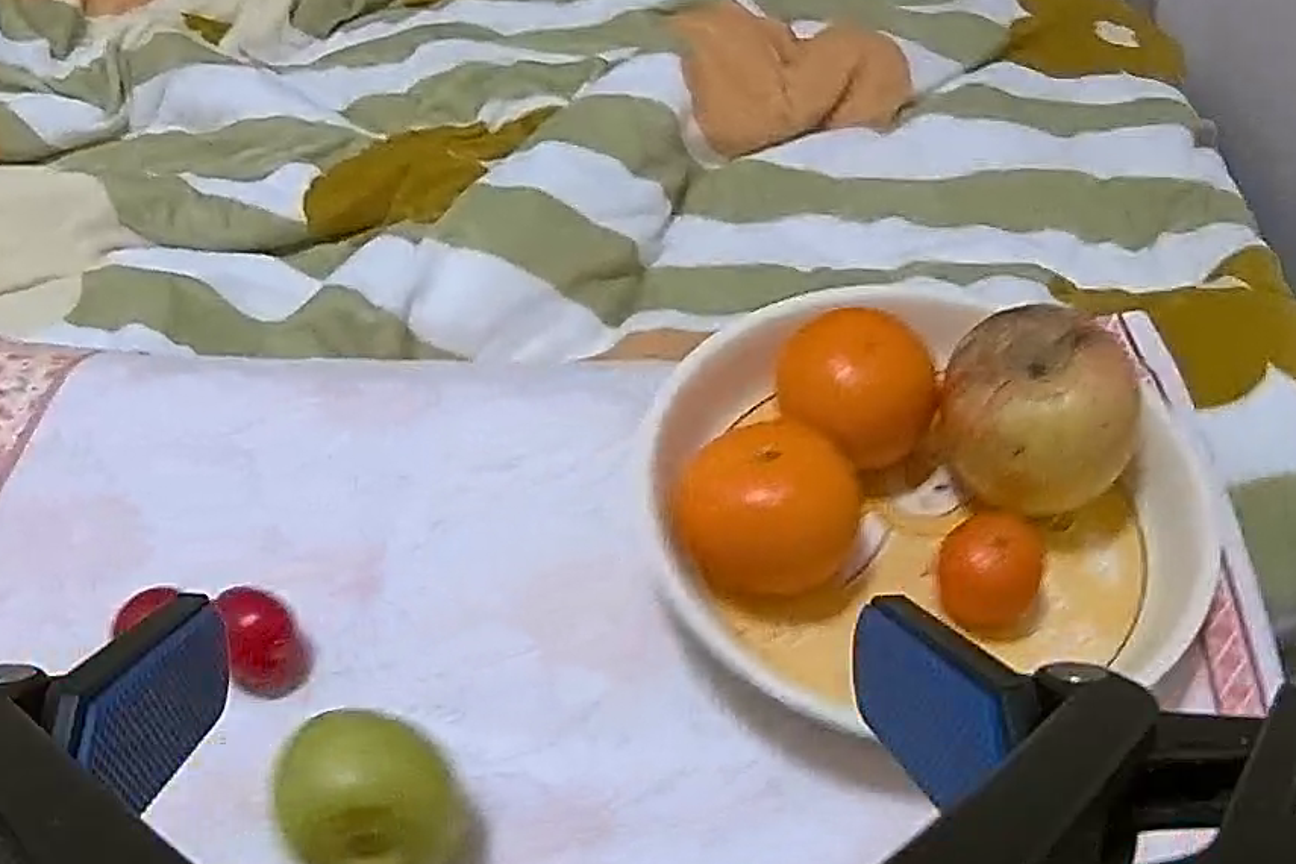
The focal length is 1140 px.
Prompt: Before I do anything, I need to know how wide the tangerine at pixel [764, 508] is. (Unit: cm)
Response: The width of the tangerine at pixel [764, 508] is 5.9 cm.

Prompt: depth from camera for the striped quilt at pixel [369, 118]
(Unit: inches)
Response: Along the camera's viewing axis, the striped quilt at pixel [369, 118] is 38.7 in out.

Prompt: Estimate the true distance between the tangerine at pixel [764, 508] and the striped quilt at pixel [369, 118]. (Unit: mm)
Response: The direct distance between the tangerine at pixel [764, 508] and the striped quilt at pixel [369, 118] works out to 730 mm.

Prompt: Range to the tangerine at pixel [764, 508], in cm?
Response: The range from the camera to the tangerine at pixel [764, 508] is 33.1 cm.

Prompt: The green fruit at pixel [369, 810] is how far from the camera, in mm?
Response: Measured from the camera, the green fruit at pixel [369, 810] is 266 mm away.

